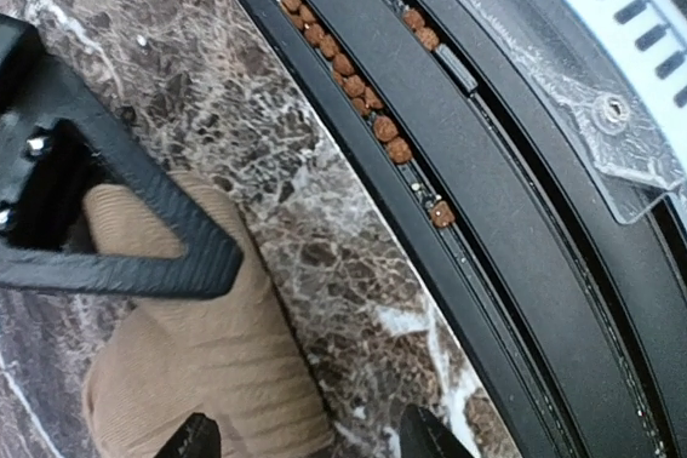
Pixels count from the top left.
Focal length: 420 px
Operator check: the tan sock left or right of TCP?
left
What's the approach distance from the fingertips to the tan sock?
0.020 meters
